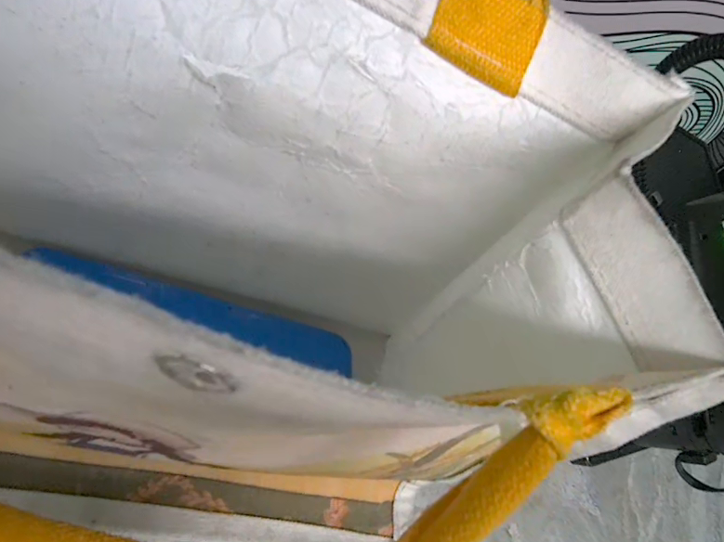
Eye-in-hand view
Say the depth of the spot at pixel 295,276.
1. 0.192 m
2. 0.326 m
2
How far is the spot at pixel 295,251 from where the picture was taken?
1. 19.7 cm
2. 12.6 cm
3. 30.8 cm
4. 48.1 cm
3
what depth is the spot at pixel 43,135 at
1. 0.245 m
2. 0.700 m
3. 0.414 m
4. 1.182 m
1
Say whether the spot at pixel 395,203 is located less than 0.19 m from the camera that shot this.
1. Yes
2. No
2
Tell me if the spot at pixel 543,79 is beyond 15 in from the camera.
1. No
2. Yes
1
